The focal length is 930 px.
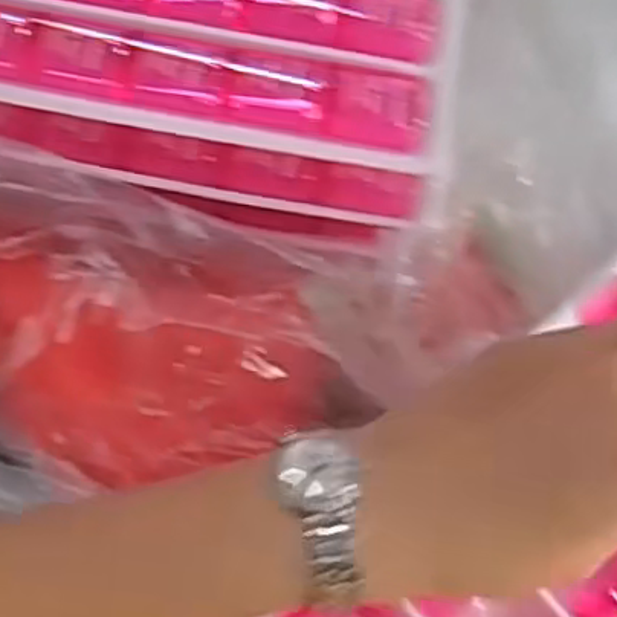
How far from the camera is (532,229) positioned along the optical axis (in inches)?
16.56

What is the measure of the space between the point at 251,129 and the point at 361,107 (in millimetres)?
44

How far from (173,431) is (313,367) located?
66 mm

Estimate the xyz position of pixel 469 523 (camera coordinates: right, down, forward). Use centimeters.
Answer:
(4.2, 5.7, 26.7)

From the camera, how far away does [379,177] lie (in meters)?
0.378

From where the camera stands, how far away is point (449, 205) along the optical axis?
393mm

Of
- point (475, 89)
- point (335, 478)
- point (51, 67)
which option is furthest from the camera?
point (475, 89)

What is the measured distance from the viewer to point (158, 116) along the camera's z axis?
0.366 m

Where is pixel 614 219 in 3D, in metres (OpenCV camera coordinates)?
(0.129, -0.040, 0.416)

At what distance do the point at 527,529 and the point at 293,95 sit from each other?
185mm

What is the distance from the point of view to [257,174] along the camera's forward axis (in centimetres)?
37.8

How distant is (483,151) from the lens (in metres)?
0.394

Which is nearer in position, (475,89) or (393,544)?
(393,544)

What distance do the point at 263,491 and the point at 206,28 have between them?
0.193 metres

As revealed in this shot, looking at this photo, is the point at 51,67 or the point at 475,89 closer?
the point at 51,67

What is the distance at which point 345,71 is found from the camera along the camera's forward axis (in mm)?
368

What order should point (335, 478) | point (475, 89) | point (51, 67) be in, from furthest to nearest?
point (475, 89) > point (51, 67) > point (335, 478)

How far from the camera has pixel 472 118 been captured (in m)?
0.390

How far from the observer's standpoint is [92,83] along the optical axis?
359 millimetres

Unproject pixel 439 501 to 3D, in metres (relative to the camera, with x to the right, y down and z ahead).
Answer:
(0.035, 0.052, 0.270)

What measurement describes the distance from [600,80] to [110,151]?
21.6 centimetres

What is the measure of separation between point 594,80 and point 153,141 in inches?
7.66
